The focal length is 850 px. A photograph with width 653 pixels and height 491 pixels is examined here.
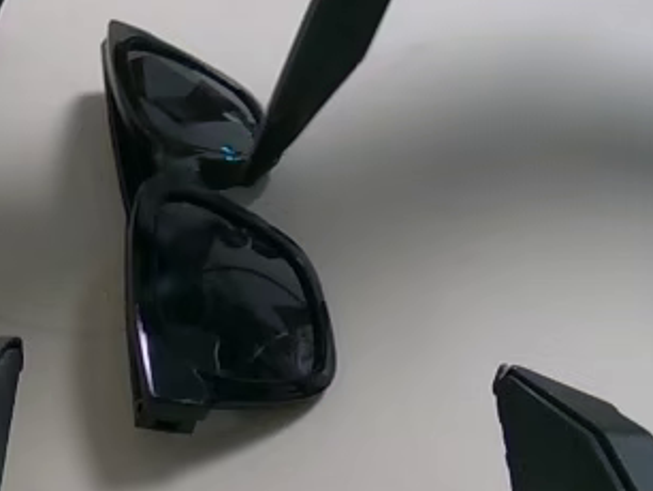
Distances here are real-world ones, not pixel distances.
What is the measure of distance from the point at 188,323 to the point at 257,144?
54 mm

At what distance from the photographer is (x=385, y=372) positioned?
0.709ft

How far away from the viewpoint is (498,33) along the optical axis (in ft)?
1.121

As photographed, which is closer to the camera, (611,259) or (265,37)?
(611,259)

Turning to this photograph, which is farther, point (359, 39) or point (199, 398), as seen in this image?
point (359, 39)

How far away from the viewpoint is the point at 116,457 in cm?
18.4

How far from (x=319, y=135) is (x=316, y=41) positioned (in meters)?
0.072

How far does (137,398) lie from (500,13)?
9.31 inches

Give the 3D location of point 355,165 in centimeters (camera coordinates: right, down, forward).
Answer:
(0.8, -2.5, 27.4)

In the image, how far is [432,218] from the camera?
0.262 m

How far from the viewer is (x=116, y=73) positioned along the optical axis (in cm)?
25.0

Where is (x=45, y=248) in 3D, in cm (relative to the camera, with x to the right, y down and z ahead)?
(-7.8, 0.0, 22.6)

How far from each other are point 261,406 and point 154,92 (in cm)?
10.8

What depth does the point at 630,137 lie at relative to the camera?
0.305m

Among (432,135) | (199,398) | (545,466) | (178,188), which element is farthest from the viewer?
(432,135)

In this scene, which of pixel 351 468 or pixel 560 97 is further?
pixel 560 97

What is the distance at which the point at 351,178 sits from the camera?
0.269 meters

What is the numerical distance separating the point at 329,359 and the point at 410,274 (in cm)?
4.5

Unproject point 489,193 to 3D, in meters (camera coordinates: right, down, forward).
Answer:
(0.049, -0.015, 0.274)

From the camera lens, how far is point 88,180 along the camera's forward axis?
250mm

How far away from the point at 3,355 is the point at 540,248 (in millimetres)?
182

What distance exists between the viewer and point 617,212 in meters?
0.277

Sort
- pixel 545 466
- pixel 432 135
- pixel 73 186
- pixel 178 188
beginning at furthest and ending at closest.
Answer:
pixel 432 135 → pixel 73 186 → pixel 178 188 → pixel 545 466
